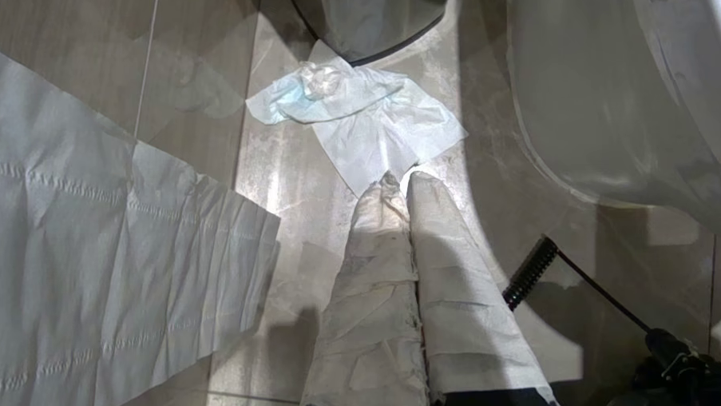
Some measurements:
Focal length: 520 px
[request] The point at (688,323) is further than the point at (243,226) by how much? (Unit: m) No need to be exact.
[reply] 0.31
[request] between the floor at (295,166) and the point at (47,183) which is further from camera
[reply] floor at (295,166)
[request] If I'm looking through this camera, how far away is the point at (463,13)? (Unit: m) No need to be exact.
[reply] 0.73
[request] Is the distance from the camera to the point at (647,248) smaller than the distance from the camera to the point at (65,16)? Write 1 for yes and 0 for no.
[reply] 0
[request] More than 0.39 meters between the camera and the point at (206,307)? Write 1 for yes and 0 for no.
[reply] 0
[request] If you stretched a string from the floor at (295,166) straight to the point at (647,248), how long would it be? (Unit: m) No need to be exact.
[reply] 0.49
